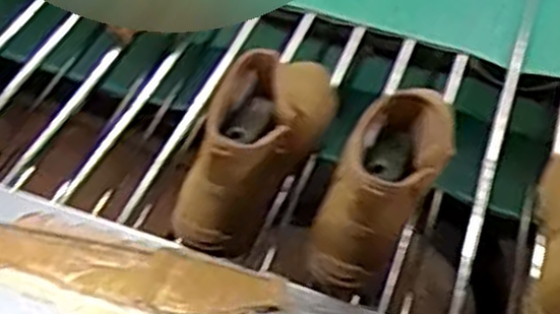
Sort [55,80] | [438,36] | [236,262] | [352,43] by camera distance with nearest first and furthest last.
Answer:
1. [236,262]
2. [352,43]
3. [438,36]
4. [55,80]

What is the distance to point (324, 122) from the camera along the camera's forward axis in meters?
0.892

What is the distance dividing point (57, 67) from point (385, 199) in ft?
2.851

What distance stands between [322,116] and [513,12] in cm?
52.0

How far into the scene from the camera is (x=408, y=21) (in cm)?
121.3

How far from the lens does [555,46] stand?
112.9 cm

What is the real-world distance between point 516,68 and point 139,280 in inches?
23.39

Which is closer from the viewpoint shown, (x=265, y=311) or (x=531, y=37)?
(x=265, y=311)

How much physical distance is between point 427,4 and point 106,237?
0.688m

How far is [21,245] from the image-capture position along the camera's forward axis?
76.9 centimetres

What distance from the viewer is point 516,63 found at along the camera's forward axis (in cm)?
106.8

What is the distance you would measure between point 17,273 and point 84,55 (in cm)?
80.1

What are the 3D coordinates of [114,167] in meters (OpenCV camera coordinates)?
(-0.276, 0.017, 1.309)

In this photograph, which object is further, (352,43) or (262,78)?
(352,43)

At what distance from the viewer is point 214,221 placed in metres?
0.773

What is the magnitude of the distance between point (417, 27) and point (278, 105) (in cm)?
51.1

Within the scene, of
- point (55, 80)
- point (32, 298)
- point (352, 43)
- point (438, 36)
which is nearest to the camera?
point (32, 298)

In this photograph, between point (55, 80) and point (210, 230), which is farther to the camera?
point (55, 80)

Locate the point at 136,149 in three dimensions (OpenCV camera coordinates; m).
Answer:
(-0.255, -0.013, 1.397)

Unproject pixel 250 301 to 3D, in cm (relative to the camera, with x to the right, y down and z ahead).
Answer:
(-2.8, 13.6, 74.5)

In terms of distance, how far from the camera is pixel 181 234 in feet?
2.654

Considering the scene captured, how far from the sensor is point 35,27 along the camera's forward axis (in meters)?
1.156

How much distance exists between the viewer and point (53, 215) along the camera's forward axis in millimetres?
790
